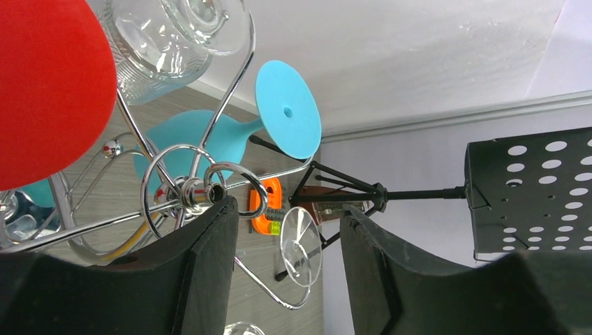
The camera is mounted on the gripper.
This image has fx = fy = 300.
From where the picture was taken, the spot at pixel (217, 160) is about 25 cm away.
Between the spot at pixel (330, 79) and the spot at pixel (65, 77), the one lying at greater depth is the spot at pixel (330, 79).
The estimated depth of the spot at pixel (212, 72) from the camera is 58 cm.
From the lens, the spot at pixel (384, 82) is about 65 cm away.
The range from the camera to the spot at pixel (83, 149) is 10 cm.
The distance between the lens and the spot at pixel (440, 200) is 86 cm.
